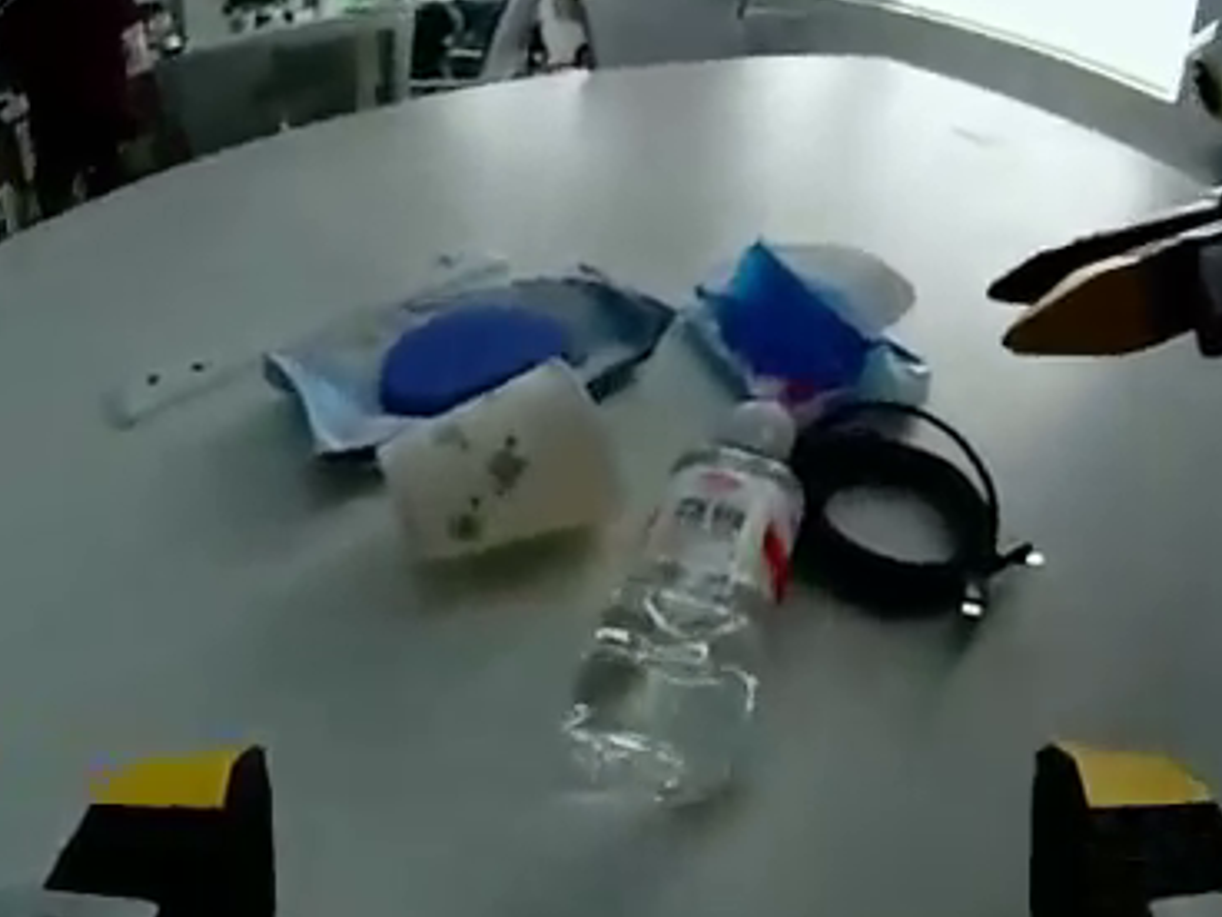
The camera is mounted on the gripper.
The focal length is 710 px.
> Suppose a depth-based mist overlay is applied to the picture. Which of the blue disc or the bottle at [665, 692] would be hidden more by the mist?
the blue disc
> If the bottle at [665, 692] rolls and bumps the blue disc, does the blue disc get pushed left or right as the camera sees it?
left
> Which would survive longer if the image were gradually cropped from the left: the bottle at [665, 692] or the blue disc?
the bottle
